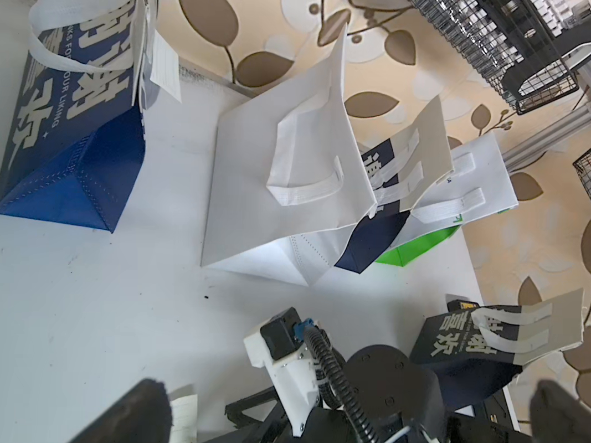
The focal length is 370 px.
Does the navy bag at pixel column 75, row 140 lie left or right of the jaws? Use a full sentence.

Relative to the gripper, the navy bag at pixel column 75, row 140 is on the left.

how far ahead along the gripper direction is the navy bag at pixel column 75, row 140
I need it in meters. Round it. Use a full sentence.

The approach depth from the fingertips to the navy bag at pixel column 75, row 140 is about 0.21 m.

